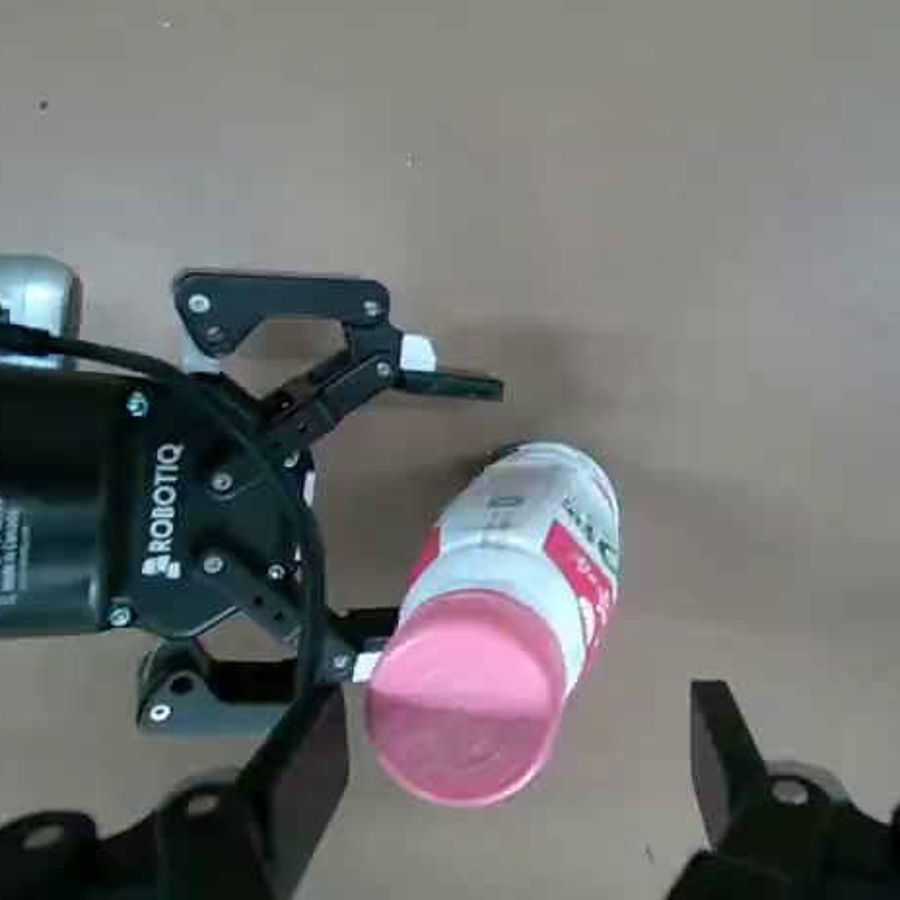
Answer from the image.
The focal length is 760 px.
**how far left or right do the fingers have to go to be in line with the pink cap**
Left by 0.4 in

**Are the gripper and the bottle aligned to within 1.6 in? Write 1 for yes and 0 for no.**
1

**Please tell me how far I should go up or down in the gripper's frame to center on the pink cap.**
Up by 0.3 in

